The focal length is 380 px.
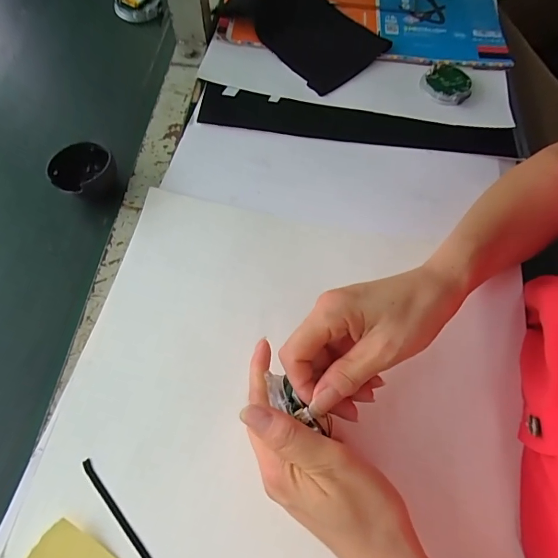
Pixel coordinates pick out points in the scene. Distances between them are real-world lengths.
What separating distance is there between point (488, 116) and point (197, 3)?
14.41 inches

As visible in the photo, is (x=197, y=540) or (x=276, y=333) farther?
(x=276, y=333)

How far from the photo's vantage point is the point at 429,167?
42.6cm

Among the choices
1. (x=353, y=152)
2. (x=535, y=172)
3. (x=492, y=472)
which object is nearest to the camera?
(x=492, y=472)

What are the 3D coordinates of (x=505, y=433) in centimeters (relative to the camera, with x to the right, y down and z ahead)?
(17.7, 12.1, 29.5)

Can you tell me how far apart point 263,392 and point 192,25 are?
1.504 ft

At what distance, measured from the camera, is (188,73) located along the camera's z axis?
46.8cm

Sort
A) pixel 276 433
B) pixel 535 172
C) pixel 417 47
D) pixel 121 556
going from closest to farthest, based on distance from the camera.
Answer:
pixel 276 433, pixel 121 556, pixel 535 172, pixel 417 47

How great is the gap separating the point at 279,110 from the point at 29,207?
28.4 centimetres

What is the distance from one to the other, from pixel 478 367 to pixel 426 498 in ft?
0.362

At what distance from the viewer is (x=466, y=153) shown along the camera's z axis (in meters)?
0.411

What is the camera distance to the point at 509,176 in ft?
1.137

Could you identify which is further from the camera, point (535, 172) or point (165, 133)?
point (165, 133)

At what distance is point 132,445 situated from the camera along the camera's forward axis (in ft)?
0.962

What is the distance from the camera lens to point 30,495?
10.41 inches

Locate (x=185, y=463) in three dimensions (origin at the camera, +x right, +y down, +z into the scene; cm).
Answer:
(-7.4, 14.7, 29.9)

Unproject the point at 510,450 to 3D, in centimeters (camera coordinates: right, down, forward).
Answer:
(17.9, 13.3, 29.1)

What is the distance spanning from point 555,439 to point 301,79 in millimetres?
430

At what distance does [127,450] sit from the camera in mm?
290

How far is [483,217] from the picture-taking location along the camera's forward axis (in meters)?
0.304

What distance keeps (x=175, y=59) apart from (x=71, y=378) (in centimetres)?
40.3

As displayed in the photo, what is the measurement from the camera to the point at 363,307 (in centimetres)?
23.4

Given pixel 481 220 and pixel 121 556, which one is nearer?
pixel 121 556
